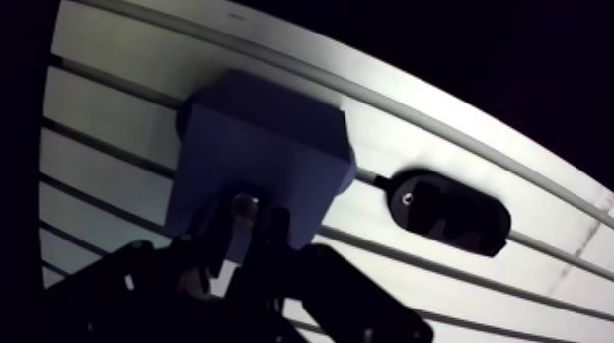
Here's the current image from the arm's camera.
Query: Which object, the spot at pixel <115, 197> or the spot at pixel <232, 187>, has more distance to the camera?
Result: the spot at pixel <115, 197>
Query: i need the depth for the spot at pixel <355, 134>
(in meters)
Result: 0.240 m
Query: What is the Euclidean distance between the spot at pixel <538, 178> and the spot at pixel <232, 187> (meters)?
Result: 0.231 m
Query: In three-dimensional space, how far apart are the spot at pixel <504, 309> and the spot at pixel <551, 161> (meters)?
Result: 0.153 m
Query: Next, the distance between the spot at pixel <115, 197> and the spot at pixel <355, 134>. (in meters)
Result: 0.184 m
Query: distance camera the spot at pixel <504, 309>
(in meters)
Result: 0.306 m
